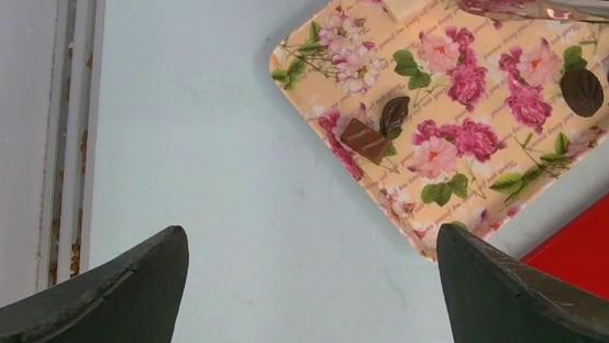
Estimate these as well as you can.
Check whether the flowered tray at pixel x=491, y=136 sits less than 20 centimetres away from the jaw tips. no
L/R offset to the chocolate at pixel x=582, y=90 from the tips? 19.6 centimetres to the right
